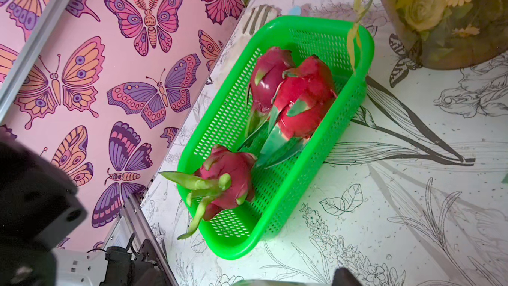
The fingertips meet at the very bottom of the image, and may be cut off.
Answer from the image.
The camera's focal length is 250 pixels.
Tell me how much farther the gripper must advance to line up with the pink dragon fruit at (305, 96). 29.6 centimeters.
What's the spacing between the jaw tips and the green tray at (238, 227)? 36.3 centimeters.
Which direction and how far sideways to align the fingertips with the pink dragon fruit at (305, 96)? Right by 8.5 centimeters.
